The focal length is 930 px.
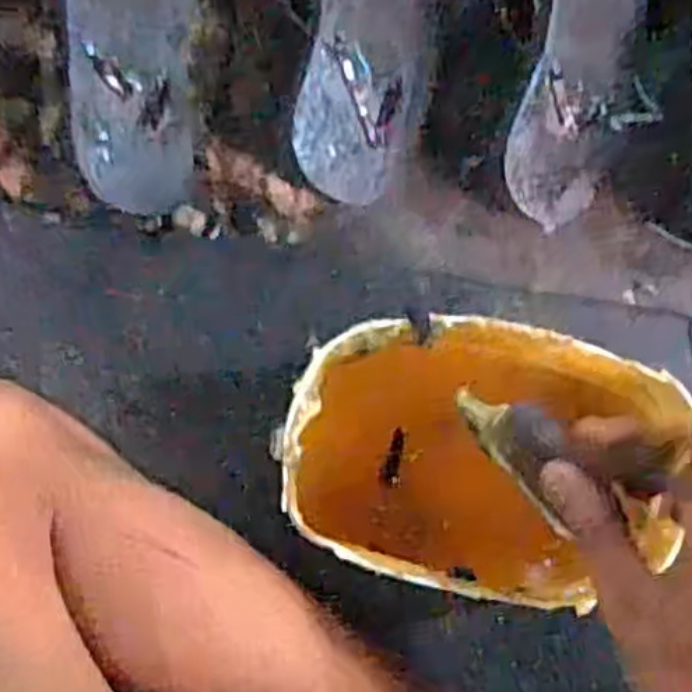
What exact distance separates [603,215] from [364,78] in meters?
0.159

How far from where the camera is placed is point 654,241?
55.7 centimetres

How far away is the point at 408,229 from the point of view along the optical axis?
551mm

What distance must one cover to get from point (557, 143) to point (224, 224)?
19.1 cm

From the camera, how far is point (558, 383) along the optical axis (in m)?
0.441

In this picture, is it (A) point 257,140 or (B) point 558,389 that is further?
(A) point 257,140

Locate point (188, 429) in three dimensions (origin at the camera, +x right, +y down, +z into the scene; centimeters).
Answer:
(-8.7, 4.8, 52.1)

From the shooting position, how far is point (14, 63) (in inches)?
20.97

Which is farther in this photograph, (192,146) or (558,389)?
(192,146)

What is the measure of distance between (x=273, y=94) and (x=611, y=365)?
0.806ft

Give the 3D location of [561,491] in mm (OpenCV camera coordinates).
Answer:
(89, 60, 376)

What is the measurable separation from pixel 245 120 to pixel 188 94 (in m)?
0.033

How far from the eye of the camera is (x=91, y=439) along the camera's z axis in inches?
17.73

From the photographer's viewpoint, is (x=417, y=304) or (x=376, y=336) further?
(x=417, y=304)

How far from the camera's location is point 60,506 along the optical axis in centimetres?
40.2

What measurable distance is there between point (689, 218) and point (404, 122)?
0.576ft

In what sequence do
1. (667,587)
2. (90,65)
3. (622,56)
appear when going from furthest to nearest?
(622,56), (90,65), (667,587)

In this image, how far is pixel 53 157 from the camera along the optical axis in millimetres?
532

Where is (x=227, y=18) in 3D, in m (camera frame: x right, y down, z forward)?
(-0.064, -0.176, 0.547)

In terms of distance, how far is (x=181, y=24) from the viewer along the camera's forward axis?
0.536 metres

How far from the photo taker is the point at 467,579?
430mm

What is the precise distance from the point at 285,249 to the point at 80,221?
11.2cm

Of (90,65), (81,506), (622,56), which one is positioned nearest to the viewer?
(81,506)
